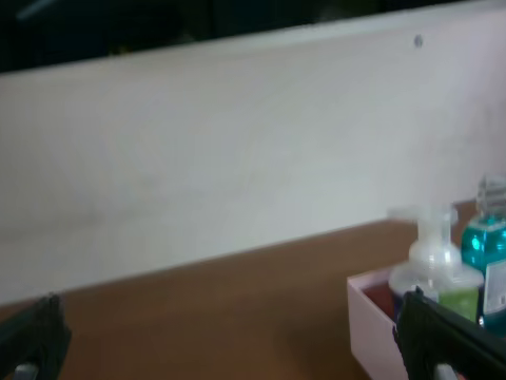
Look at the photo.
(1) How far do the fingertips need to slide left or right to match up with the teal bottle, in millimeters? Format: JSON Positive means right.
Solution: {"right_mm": 249}
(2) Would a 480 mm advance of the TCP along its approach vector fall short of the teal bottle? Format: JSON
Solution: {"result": false}
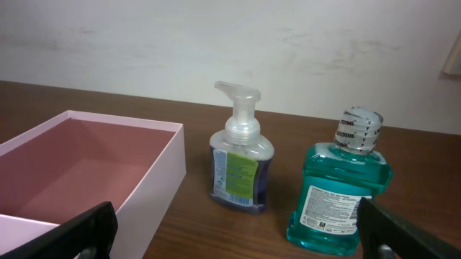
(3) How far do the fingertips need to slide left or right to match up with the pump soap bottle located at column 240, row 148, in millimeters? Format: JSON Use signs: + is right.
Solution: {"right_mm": 13}
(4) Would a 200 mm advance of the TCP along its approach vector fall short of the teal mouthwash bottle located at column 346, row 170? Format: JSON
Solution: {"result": false}
